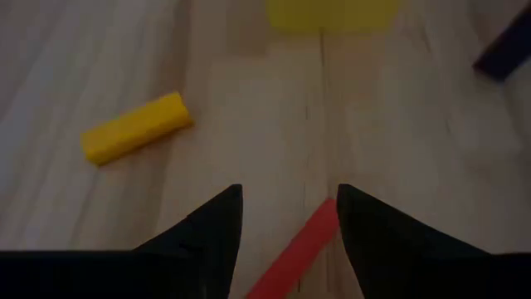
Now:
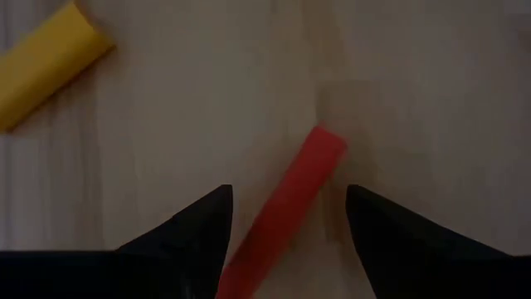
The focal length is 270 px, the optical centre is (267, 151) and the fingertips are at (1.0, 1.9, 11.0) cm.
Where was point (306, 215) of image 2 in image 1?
[310, 266]
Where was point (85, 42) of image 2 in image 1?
[177, 116]
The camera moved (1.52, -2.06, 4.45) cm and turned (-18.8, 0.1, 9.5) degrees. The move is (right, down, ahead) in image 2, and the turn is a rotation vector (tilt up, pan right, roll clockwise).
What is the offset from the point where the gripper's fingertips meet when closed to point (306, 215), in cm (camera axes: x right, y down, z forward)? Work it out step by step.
Same point in image 1: (310, 266)
Lens distortion: small
Without the rotation = (310, 266) rotated by (18.8, -0.1, -9.5) degrees = (316, 164)
Shift in y = 164 − 215 = -51 px
Pixels from centre = 164 − 151 = 13 px
Depth = (focal length × move down − pixels from centre × move ahead) ÷ shift = (270 × (-2.06) − 13 × 4.45) ÷ (-51) = (-556.2 − 57.85) ÷ (-51) = -614.05 ÷ (-51) = 12.0 cm
Right of the camera = (x − centre x) × depth ÷ focal length = (306 − 267) × 12.0 ÷ 270 = 1.7 cm
Down from the camera = (y − centre y) × depth ÷ focal length = (215 − 151) × 12.0 ÷ 270 = 2.8 cm
Offset = (right, down, depth) − fingertips = (1.7, 2.8, 12.0) − (1.0, 1.9, 11.0) = (0.7, 0.9, 1.0) cm
If I closed now, would that point be between the fingertips? maybe
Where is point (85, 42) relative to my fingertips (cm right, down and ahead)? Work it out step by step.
Same point in image 1: (177, 116)
Lens distortion: small
Without the rotation = (177, 116) rotated by (18.8, -0.1, -9.5) degrees = (155, 36)
Shift in x = 155 − 85 = 70 px
Pixels from centre = 155 − 267 = -112 px
Depth = (focal length × move right − pixels from centre × move ahead) ÷ shift = (270 × 1.52 − (-112) × 4.45) ÷ 70 = (410.4 − (-498.4)) ÷ 70 = 908.8 ÷ 70 = 13.0 cm
Right of the camera = (x − centre x) × depth ÷ focal length = (85 − 267) × 13.0 ÷ 270 = -8.8 cm
Down from the camera = (y − centre y) × depth ÷ focal length = (42 − 151) × 13.0 ÷ 270 = -5.2 cm
Offset = (right, down, depth) − fingertips = (-8.8, -5.2, 13.0) − (1.0, 1.9, 11.0) = (-9.8, -7.1, 2.0) cm
If I closed now, would that point be between the fingertips? no
